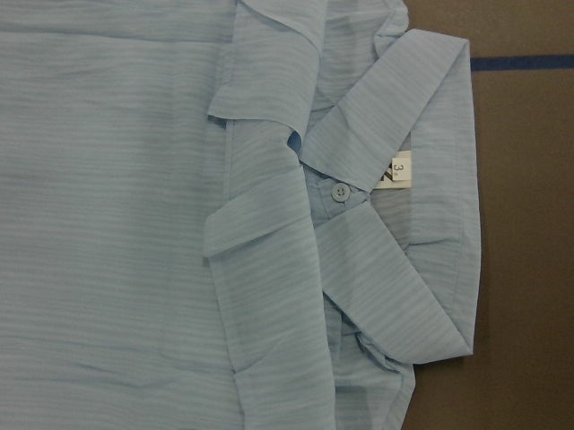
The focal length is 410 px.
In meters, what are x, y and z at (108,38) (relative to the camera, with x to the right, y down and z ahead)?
(-0.140, -0.137, 0.322)

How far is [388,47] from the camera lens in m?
0.283

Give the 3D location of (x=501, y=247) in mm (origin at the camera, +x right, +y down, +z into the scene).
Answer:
(130, 21, 252)

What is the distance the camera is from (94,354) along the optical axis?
272 mm

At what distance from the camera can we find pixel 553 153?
0.257 meters

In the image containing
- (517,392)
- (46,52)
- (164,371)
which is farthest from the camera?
(46,52)

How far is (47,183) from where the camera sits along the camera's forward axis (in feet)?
0.986

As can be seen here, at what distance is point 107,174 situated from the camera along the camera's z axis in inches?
11.61

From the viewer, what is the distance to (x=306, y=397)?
24.5cm

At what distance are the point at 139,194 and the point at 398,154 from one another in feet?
0.584

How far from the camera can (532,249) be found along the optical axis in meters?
0.249

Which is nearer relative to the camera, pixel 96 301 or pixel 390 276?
pixel 390 276

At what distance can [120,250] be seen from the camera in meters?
0.282

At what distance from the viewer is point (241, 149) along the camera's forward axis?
0.923 feet

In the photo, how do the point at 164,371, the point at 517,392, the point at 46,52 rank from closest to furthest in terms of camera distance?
1. the point at 517,392
2. the point at 164,371
3. the point at 46,52

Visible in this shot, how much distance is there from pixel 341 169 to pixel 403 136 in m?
0.046

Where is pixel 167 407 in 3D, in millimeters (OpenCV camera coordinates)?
(-76, 121, 260)

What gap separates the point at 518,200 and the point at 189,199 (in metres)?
0.211

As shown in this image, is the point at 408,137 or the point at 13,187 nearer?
the point at 408,137

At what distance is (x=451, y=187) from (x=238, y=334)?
0.535 feet

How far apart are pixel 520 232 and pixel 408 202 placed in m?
0.068

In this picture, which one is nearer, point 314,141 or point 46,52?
point 314,141

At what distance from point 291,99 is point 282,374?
177mm
